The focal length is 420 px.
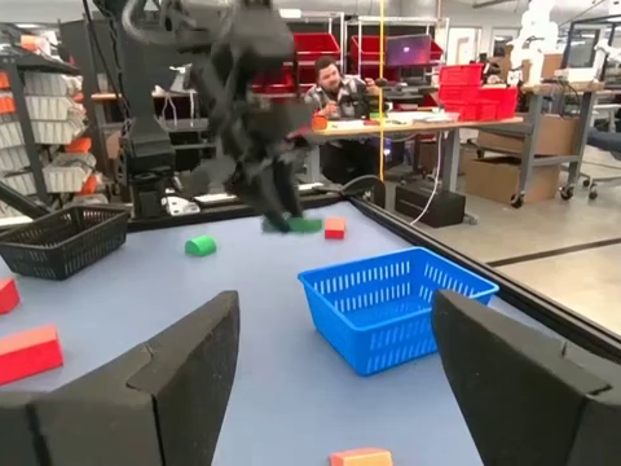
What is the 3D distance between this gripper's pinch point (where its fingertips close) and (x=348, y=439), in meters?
0.21

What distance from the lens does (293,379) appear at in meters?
0.34

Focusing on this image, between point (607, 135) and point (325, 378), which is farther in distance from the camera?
point (607, 135)

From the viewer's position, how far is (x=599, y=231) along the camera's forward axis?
9.728ft

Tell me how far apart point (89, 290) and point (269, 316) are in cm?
23.0

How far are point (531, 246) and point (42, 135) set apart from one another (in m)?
3.09

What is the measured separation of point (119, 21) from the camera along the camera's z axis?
1.928ft

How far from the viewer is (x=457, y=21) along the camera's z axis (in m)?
4.55

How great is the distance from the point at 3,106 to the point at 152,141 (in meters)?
2.21

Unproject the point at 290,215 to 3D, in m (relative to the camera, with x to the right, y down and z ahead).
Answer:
(-0.023, -0.019, 0.470)

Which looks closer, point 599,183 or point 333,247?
point 333,247

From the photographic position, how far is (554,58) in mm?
3195

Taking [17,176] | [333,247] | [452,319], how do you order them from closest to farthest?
[452,319] → [333,247] → [17,176]

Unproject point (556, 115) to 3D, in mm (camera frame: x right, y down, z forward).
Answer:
(1935, -920, 3332)

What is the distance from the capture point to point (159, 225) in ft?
2.27

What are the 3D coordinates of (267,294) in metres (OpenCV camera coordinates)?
(-0.050, 0.071, 0.479)

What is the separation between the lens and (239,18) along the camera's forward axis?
0.38m

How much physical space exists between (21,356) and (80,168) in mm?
2567

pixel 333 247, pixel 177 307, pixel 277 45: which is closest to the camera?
pixel 277 45

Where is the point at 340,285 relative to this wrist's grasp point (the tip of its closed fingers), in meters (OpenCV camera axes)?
(0.024, 0.034, 0.313)

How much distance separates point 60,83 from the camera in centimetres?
239.9

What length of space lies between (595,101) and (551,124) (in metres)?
0.47

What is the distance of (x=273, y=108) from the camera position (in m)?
0.42

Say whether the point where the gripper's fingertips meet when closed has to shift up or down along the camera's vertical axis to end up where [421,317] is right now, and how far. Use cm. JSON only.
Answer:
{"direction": "down", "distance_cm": 4.9}

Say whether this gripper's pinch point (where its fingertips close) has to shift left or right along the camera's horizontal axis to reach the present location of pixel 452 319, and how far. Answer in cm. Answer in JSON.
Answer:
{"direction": "right", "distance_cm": 2.5}

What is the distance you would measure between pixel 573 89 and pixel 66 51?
3.98 m

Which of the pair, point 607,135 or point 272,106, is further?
point 607,135
